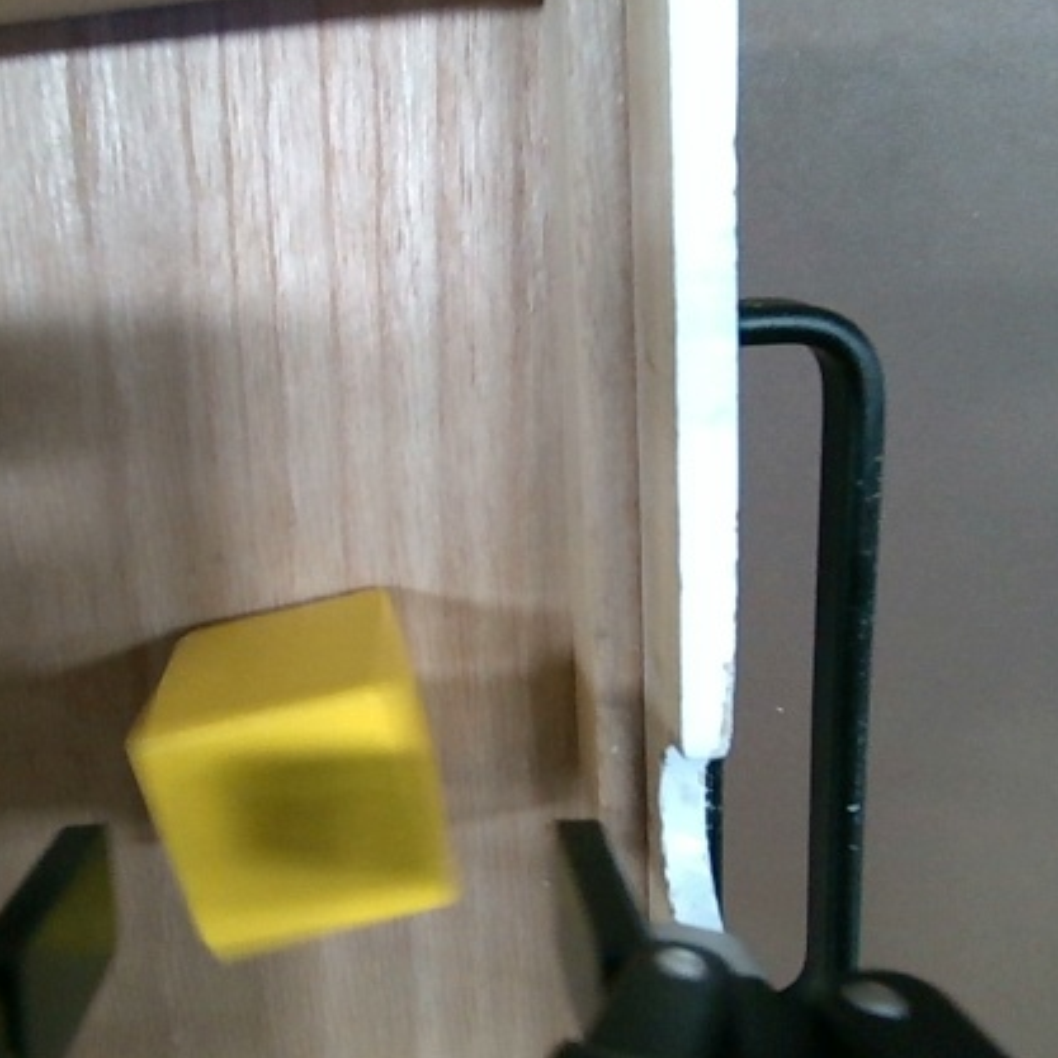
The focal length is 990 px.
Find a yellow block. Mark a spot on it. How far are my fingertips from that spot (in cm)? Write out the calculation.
Where the fingertips would meet: at (332, 856), depth ≈ 16.4 cm
Yellow block: at (280, 742), depth ≈ 16.3 cm
Ahead = object depth − fingertip depth = 16.3 − 16.4 = -0.1 cm
Right of the fingertips ≈ -0.9 cm
Down from the fingertips ≈ -1.9 cm
Distance = √(ahead² + right² + down²) = √((-0.1)² + (-0.9)² + (-1.9)²) = 2.1 cm
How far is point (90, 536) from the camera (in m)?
0.219
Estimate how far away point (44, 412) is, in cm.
21.2
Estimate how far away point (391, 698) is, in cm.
16.3
